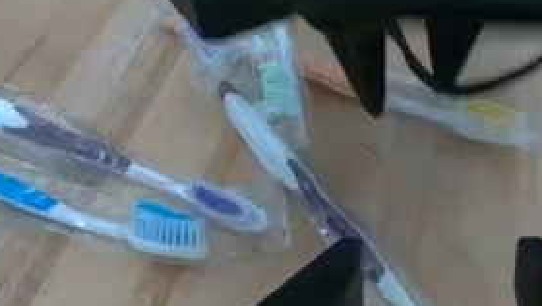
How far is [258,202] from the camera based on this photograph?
0.827 feet

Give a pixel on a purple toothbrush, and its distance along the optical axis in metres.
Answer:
(328,212), 0.240 metres

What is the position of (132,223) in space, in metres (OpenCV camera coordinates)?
(-0.050, 0.026, 0.243)

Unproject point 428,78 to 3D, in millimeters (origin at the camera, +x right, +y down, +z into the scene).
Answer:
(72, -34, 279)

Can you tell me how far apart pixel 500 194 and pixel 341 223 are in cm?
6.7

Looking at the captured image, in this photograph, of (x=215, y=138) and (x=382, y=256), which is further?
(x=215, y=138)

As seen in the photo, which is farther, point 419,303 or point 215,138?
point 215,138

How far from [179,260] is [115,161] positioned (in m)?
0.054

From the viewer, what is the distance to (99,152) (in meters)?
0.270

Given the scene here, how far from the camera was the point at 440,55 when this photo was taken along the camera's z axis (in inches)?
10.48

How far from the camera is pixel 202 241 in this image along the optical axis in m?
0.236

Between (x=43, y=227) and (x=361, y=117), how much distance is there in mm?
135

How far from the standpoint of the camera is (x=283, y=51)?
290 millimetres

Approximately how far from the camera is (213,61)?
30.5cm

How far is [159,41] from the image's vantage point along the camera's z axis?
0.319 meters

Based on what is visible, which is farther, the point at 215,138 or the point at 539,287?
the point at 215,138

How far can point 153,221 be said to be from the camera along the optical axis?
0.238 m

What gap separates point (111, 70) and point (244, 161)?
8.7 cm
